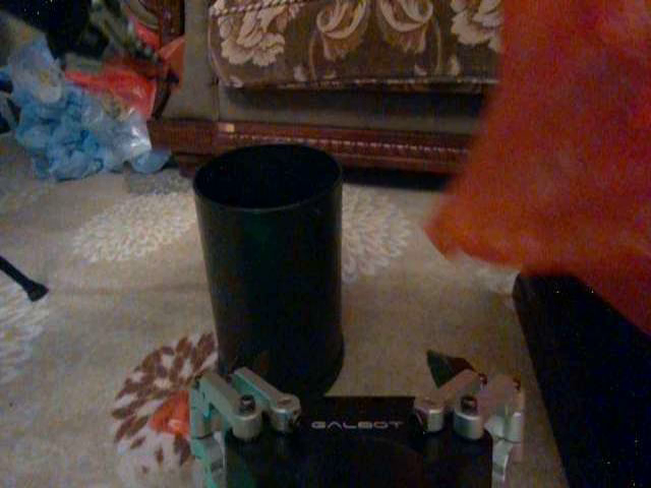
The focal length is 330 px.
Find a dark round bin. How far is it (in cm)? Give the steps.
Pixel: (283, 320)
Edges: (206, 272), (340, 270)
Size in pixels = √((340 - 206)² + (272 - 270)²) = 134 px
Real size ≈ 19.1 cm
Distance from the camera = focal length · real size / size in pixels = 330 · 19.1 / 134 = 47.0 cm
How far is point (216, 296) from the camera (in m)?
0.479
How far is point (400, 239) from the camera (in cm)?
87.9
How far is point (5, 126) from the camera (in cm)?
152.2
